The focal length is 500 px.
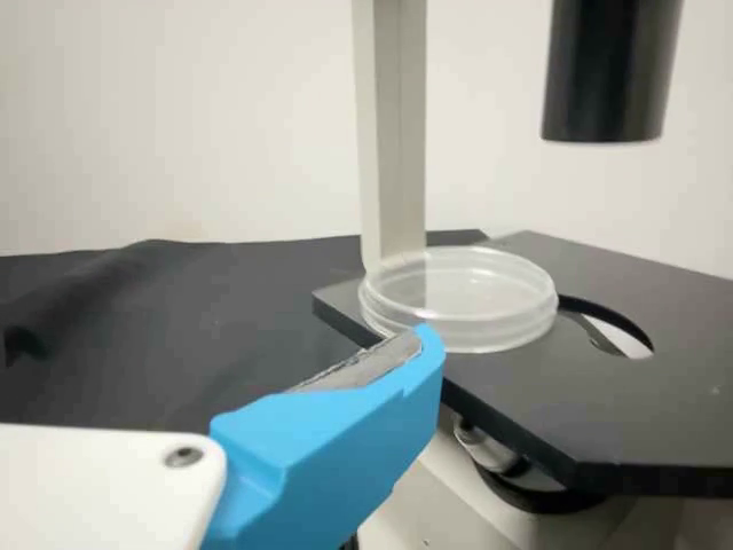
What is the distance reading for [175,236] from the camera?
1.063 metres

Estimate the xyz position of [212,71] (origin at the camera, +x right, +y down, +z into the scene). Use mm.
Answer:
(-291, -380, 945)

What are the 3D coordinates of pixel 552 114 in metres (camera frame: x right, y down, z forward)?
(0.075, -0.064, 0.202)

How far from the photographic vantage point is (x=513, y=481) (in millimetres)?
231

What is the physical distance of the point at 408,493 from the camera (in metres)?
0.294

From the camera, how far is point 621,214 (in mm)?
1039

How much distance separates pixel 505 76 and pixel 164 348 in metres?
0.759

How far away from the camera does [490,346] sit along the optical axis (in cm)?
20.5

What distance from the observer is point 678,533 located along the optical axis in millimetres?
191

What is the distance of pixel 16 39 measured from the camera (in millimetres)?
914

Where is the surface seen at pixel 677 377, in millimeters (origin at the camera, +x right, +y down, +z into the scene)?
(112, 37, 182)

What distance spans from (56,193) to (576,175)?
1.049 meters

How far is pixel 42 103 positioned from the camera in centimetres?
95.5

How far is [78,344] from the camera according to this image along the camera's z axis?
2.095 ft

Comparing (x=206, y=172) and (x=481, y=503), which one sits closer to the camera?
(x=481, y=503)

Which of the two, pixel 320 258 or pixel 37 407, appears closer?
pixel 37 407

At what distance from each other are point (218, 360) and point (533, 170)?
726mm

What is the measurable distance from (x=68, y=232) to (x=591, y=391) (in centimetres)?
112.8

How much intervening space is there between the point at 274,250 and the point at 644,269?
0.788 m

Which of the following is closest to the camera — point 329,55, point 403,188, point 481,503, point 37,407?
point 481,503

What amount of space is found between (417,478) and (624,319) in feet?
0.460

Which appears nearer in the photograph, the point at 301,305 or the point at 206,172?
the point at 301,305

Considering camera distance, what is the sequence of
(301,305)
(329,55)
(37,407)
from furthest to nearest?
(329,55) → (301,305) → (37,407)
